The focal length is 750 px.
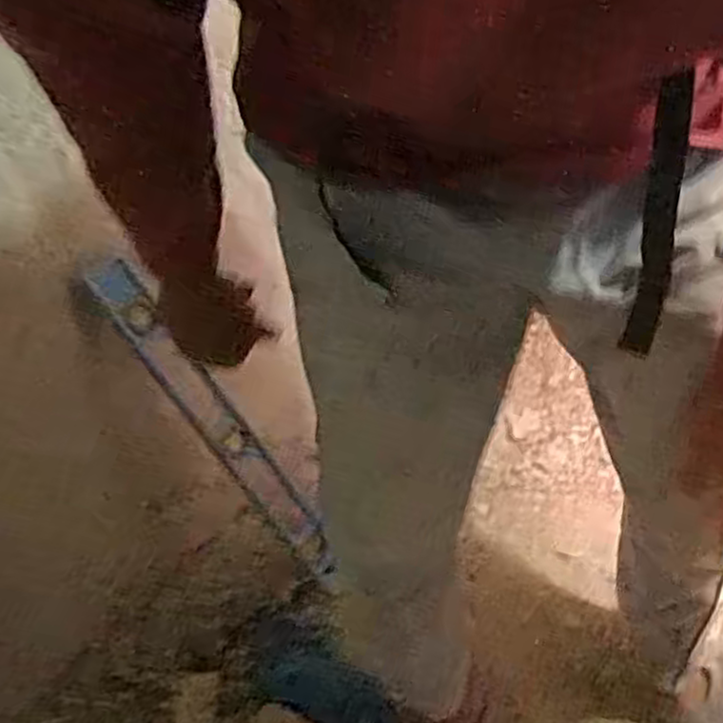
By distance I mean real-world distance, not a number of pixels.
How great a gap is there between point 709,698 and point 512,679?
0.276 m

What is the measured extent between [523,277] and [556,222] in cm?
4.7

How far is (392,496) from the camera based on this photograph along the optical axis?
750 mm

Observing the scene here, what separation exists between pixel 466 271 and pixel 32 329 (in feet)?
2.047

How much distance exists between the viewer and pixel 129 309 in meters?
1.065

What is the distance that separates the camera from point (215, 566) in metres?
1.341

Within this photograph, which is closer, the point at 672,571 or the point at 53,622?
the point at 672,571

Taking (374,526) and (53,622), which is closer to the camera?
(374,526)

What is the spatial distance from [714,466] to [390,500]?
0.320 m

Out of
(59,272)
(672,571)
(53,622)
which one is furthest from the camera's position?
(53,622)

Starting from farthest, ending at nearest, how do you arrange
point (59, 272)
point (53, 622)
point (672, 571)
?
point (53, 622) > point (59, 272) > point (672, 571)

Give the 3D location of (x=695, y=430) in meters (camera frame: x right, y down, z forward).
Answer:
(0.267, 0.055, 0.557)

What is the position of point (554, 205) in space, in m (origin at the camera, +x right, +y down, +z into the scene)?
(0.140, -0.111, 0.513)

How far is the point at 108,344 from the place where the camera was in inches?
42.24

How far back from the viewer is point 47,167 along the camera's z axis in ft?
3.120

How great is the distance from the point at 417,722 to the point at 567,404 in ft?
2.147

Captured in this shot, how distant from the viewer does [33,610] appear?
108.6 centimetres

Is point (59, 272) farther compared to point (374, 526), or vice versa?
point (59, 272)

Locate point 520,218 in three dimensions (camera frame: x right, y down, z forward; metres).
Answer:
(0.117, -0.102, 0.517)

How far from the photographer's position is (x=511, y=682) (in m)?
1.071

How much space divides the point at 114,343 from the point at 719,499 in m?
0.804

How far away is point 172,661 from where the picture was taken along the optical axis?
1.257 meters

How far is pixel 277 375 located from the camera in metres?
1.431
